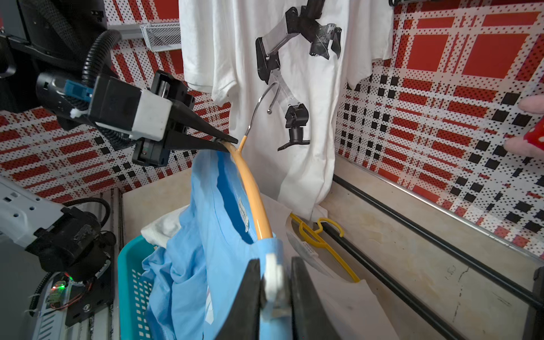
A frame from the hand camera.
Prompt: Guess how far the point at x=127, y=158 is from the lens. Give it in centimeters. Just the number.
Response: 65.4

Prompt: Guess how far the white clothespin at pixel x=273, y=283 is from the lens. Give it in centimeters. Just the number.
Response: 7.5

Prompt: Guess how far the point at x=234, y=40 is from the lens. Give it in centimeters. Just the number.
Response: 35.6

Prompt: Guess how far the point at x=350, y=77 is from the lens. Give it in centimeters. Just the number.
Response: 49.9

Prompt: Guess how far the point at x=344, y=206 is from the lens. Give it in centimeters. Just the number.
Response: 54.5

